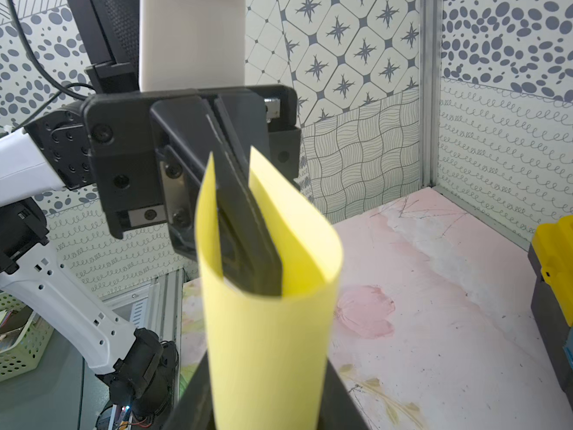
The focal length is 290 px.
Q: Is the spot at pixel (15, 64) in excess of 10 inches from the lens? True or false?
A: True.
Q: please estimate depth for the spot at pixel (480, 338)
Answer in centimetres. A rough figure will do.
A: About 51 centimetres.
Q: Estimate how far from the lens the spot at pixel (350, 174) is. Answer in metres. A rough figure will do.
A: About 0.80 metres.
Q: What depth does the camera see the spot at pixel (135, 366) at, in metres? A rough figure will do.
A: About 0.44 metres.
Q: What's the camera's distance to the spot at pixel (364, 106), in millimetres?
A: About 717 millimetres.
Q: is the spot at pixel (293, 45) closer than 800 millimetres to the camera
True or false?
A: True.
